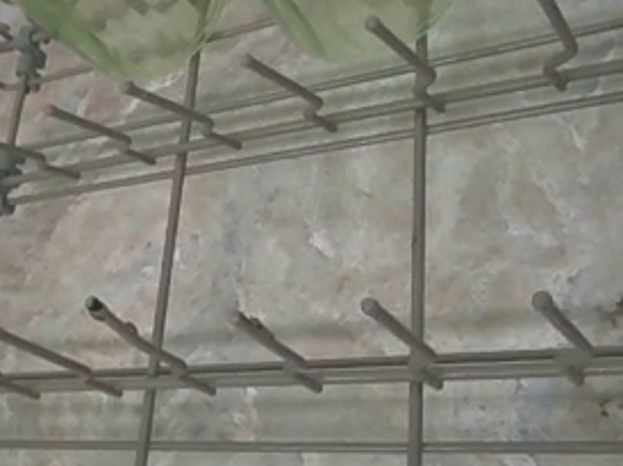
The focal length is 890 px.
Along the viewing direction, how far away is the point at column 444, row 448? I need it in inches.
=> 12 inches
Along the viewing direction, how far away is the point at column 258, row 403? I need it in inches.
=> 14 inches
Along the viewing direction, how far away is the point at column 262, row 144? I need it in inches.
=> 16 inches
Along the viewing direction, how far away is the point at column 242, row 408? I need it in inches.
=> 14 inches
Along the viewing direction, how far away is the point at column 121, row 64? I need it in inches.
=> 15 inches
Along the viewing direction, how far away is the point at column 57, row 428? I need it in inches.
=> 16 inches
